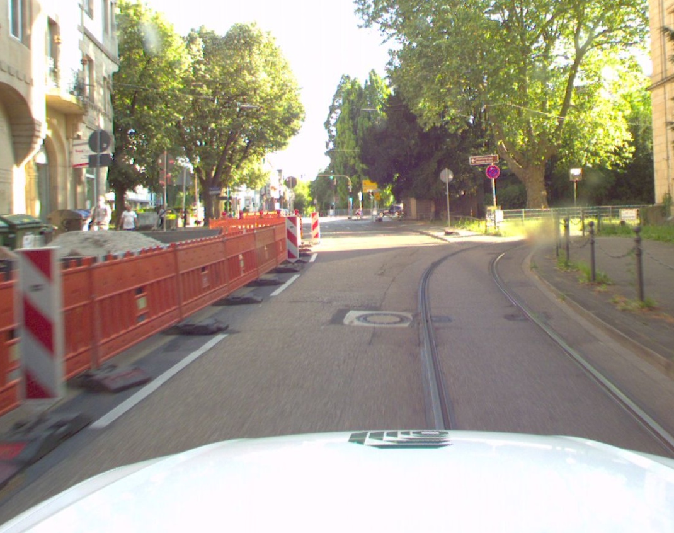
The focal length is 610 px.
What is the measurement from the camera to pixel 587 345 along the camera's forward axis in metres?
6.55

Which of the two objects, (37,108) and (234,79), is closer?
(37,108)

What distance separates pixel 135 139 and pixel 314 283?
2903cm

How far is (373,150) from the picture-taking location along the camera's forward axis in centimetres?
5277

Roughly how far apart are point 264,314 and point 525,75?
2622 centimetres

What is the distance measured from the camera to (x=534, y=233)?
89.2 ft

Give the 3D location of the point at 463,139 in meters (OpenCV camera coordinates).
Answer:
(9.86, -9.64, 45.54)

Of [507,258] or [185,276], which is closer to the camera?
[185,276]

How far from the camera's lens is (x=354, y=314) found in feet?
29.0

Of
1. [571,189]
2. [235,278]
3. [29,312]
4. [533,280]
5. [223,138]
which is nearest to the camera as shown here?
[29,312]

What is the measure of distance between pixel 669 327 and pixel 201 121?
140ft

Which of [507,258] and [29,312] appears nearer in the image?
[29,312]

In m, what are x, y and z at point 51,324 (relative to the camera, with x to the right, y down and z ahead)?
(-1.94, 0.37, 4.48)

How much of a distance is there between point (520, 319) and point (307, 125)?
50.0 m

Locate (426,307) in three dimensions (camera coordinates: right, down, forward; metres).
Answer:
(1.43, 0.61, 9.55)

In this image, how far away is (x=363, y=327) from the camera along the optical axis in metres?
7.85

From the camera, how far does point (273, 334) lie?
7625 millimetres

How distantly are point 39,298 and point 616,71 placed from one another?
35572mm

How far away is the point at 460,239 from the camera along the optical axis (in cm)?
2454

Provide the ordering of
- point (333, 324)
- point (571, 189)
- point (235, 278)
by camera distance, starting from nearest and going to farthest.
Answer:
1. point (333, 324)
2. point (235, 278)
3. point (571, 189)

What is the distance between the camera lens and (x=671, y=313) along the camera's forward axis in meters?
7.21

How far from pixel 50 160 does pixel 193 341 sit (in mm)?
16754

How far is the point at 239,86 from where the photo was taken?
46.7 m
